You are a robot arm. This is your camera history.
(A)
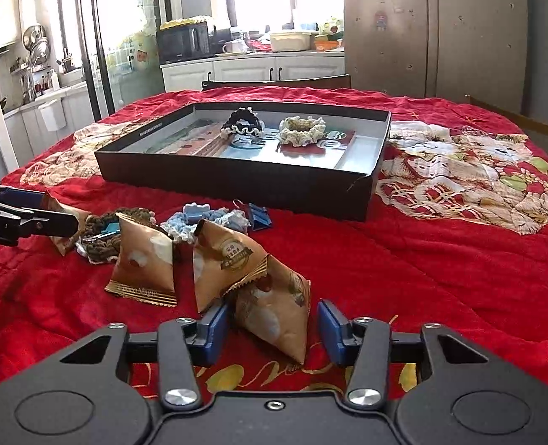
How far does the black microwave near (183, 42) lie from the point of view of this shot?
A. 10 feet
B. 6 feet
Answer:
B. 6 feet
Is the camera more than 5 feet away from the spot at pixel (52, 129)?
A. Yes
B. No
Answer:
A. Yes
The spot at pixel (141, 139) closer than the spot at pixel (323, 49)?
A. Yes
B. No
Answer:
A. Yes
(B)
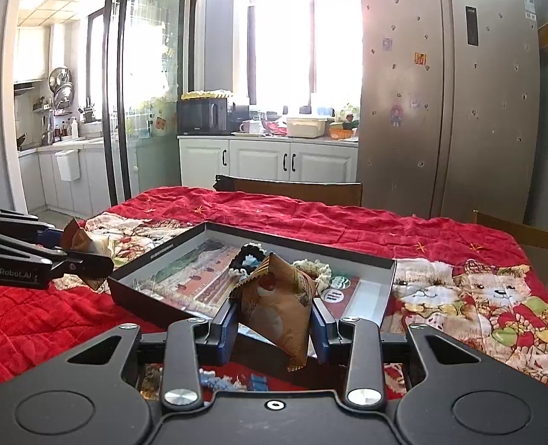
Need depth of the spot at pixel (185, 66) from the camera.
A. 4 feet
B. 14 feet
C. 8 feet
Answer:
C. 8 feet
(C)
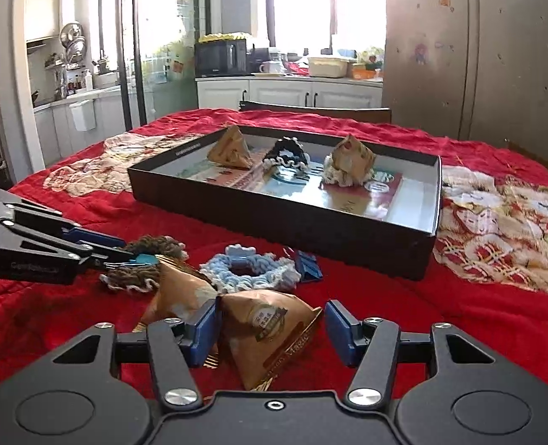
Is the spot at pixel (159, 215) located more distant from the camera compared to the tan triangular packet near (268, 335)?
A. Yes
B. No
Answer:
A. Yes
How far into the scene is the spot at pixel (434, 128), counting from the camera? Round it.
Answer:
4 feet
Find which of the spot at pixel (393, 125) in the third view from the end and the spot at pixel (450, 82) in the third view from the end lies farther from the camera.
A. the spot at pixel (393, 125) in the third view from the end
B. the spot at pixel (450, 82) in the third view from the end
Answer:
B. the spot at pixel (450, 82) in the third view from the end
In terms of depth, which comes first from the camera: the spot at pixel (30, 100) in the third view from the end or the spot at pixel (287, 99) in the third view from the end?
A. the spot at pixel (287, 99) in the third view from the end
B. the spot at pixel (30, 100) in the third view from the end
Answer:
A. the spot at pixel (287, 99) in the third view from the end
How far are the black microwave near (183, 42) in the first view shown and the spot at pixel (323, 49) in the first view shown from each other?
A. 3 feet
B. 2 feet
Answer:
A. 3 feet
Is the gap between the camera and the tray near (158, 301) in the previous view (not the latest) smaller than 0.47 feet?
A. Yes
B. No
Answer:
B. No
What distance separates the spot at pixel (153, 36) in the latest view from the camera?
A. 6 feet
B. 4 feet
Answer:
A. 6 feet
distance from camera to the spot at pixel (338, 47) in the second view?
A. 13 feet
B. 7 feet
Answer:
B. 7 feet
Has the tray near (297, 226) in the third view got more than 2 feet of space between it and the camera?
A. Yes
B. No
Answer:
B. No
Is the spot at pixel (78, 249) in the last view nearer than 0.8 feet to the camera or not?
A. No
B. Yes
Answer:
B. Yes
